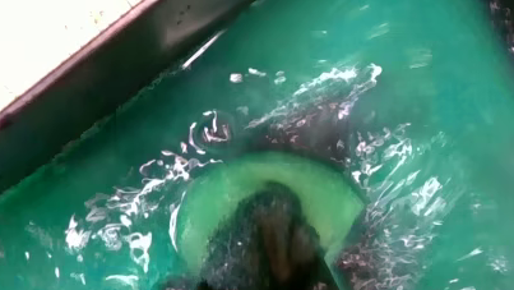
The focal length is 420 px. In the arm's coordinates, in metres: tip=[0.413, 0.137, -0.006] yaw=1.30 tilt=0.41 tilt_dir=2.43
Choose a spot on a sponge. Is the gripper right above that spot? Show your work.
Sponge: at (325, 197)
Going straight down, the gripper lands at: (266, 255)
Offset right in the image ≈ 0.014 m
Offset up in the image ≈ 0.013 m
Image right, in the arm's axes = (cos(yaw), sin(yaw)) = (cos(1.30), sin(1.30)) = (0.267, 0.964)
Image up, in the arm's axes = (-sin(yaw), cos(yaw)) = (-0.964, 0.267)
Move = offset right × image right + offset up × image up = 0.014 × (0.267, 0.964) + 0.013 × (-0.964, 0.267) = (-0.009, 0.017) m
Goal = tip + move = (0.413, 0.137) + (-0.009, 0.017) = (0.404, 0.154) m
Distance to move = √((-0.009)² + 0.017²) = 0.019 m
Lined up (within 0.02 m)? 0.019 < 0.02, so yes
